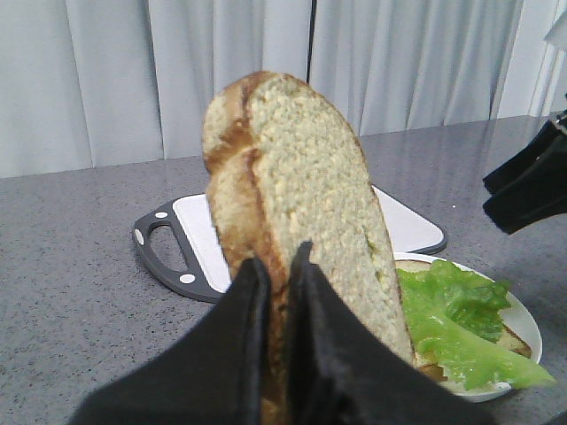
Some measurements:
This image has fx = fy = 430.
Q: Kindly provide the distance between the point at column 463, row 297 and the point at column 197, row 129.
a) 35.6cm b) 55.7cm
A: b) 55.7cm
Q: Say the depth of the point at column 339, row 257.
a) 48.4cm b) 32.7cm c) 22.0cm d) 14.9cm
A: d) 14.9cm
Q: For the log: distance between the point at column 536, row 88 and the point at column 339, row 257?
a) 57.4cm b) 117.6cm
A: b) 117.6cm
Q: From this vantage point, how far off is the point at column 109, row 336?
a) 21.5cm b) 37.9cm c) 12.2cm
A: b) 37.9cm
